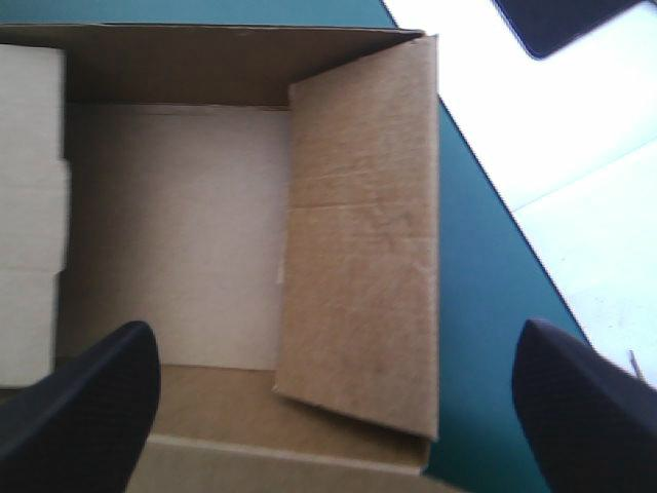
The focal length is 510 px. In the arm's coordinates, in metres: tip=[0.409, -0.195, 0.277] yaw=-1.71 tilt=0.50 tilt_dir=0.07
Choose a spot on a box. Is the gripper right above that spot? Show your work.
Box: pixel (254, 164)
Spot straight below the gripper: (363, 314)
Offset right in the image: about -0.075 m
Offset up in the image: about 0.098 m
Image right, in the arm's axes = (cos(yaw), sin(yaw)) = (cos(-1.71), sin(-1.71)) = (-0.139, -0.990)
Image up, in the arm's axes = (-sin(yaw), cos(yaw)) = (0.990, -0.139)
Move = offset right * image right + offset up * image up = -0.075 * (-0.139, -0.990) + 0.098 * (0.990, -0.139) = (0.107, 0.061) m
Target = tip + move = (0.409, -0.195) + (0.107, 0.061) = (0.516, -0.134) m
Distance to move = sqrt(0.107^2 + 0.061^2) = 0.123 m
Lined up (within 0.02 m)? 0.123 >= 0.02, so no
